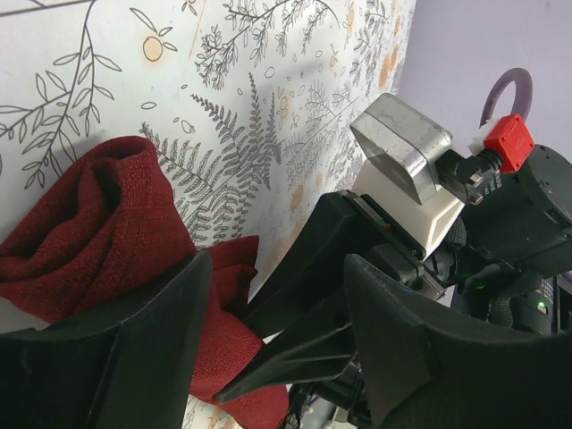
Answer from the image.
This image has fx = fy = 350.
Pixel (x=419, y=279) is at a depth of one hundred sixty-nine millimetres.
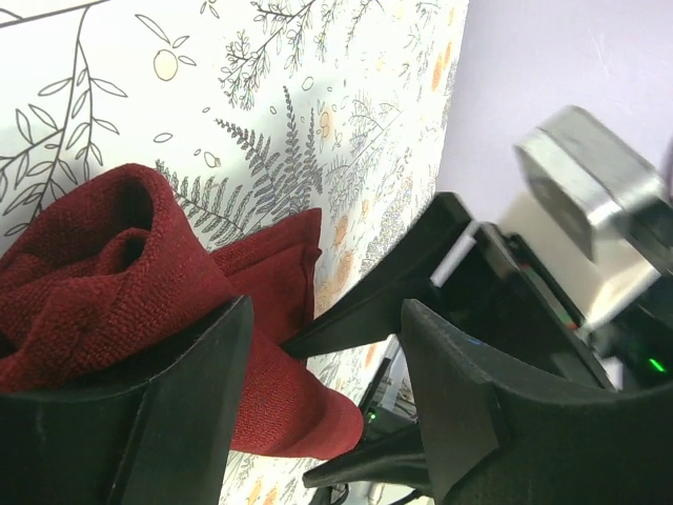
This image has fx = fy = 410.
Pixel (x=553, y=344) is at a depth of one hundred fifty-four millimetres.
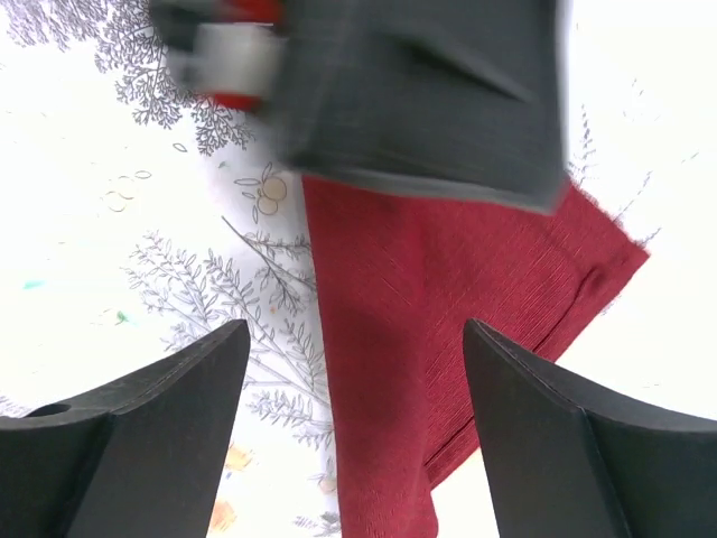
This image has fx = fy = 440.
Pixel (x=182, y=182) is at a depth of one hundred eighty-one millimetres.
